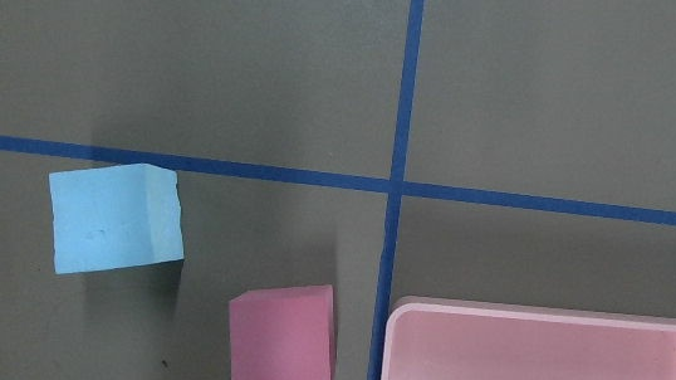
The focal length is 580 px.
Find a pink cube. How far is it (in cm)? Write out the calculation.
Location: (280, 327)
Edges: (230, 344), (333, 340)
Size in pixels = sqrt((333 - 230)**2 + (344 - 340)**2) = 103 px
Physical size ~ 6.2 cm
Distance = focal length * physical size / size in pixels = 580 * 6.2 / 103 = 34.9 cm
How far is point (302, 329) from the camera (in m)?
0.356
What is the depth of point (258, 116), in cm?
41.8
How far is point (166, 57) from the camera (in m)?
0.414
